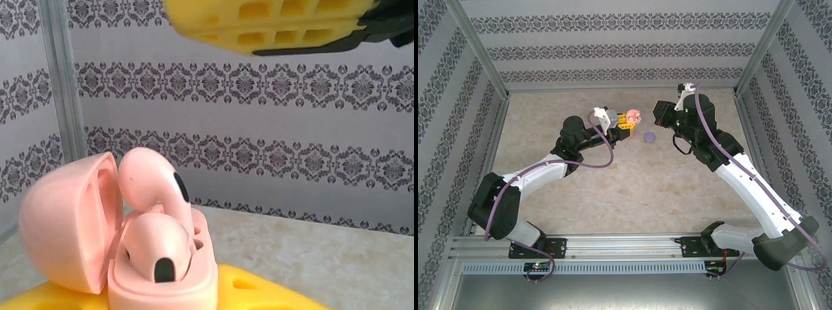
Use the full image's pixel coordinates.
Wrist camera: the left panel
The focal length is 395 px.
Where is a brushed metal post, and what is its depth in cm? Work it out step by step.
Pixel: (53, 29)
Edges: (43, 31), (67, 27)
Size in the image = √((67 − 43)² + (31 − 27)²) = 24 px
Physical size ≈ 4.6 cm
Depth = focal length × physical size / size in the image = 395 × 4.6 / 24 = 75.7 cm
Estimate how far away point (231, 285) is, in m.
0.08
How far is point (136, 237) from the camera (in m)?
0.07
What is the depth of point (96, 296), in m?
0.07
